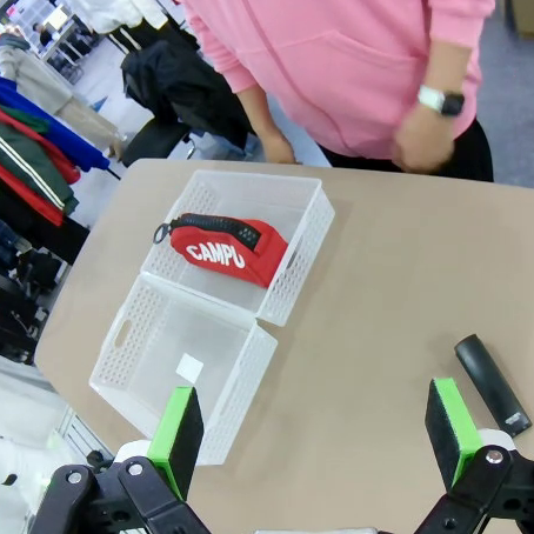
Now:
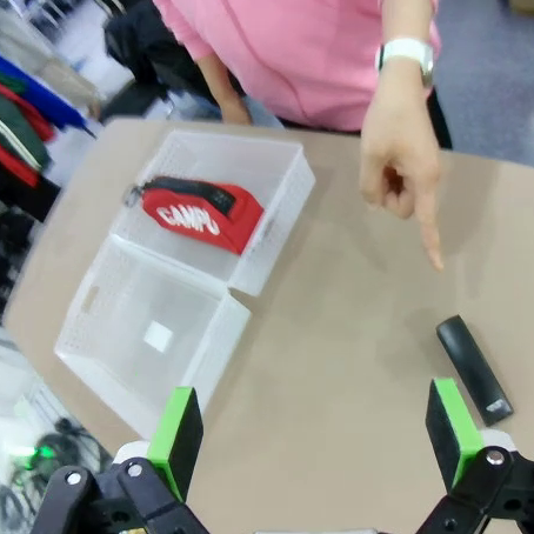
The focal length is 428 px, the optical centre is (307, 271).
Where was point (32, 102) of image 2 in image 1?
[55, 143]
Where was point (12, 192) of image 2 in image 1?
[38, 232]
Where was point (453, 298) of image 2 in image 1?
[471, 319]
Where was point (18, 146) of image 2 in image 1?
[42, 186]
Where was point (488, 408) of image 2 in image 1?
[507, 421]
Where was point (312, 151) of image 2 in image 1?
[330, 185]
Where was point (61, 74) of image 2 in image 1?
[81, 115]
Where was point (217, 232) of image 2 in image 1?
[243, 266]
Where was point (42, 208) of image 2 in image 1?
[69, 249]
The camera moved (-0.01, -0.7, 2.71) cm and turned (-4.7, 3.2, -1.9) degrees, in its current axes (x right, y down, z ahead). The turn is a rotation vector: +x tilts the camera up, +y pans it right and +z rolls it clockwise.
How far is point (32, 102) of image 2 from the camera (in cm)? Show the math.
In image 1: (55, 143)
Lens distortion: too large to triangulate
Depth by eye ≈ 157.1 cm
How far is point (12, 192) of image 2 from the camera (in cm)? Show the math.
In image 1: (38, 232)
Lens distortion: too large to triangulate
Depth by eye ≈ 162.7 cm
